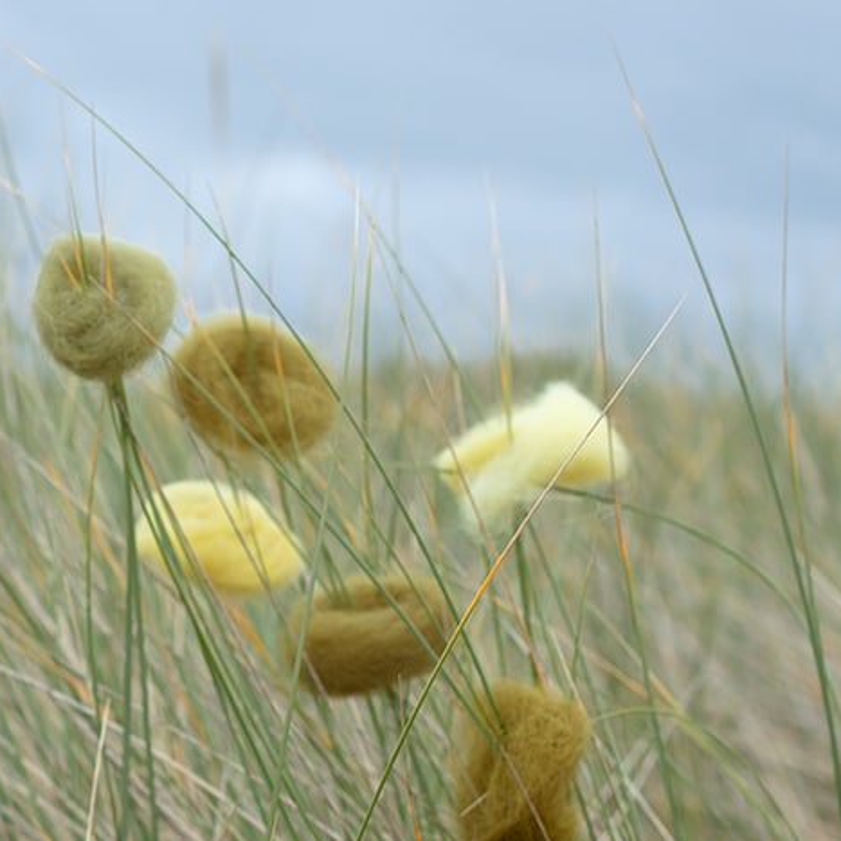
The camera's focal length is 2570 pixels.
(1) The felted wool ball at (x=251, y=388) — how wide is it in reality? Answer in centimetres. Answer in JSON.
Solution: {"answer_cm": 7.2}
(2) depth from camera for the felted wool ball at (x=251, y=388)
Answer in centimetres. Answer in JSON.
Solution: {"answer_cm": 105.0}
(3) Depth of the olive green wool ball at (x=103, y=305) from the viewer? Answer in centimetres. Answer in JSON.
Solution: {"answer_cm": 96.7}
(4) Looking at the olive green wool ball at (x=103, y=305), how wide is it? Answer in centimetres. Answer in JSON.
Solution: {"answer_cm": 5.5}
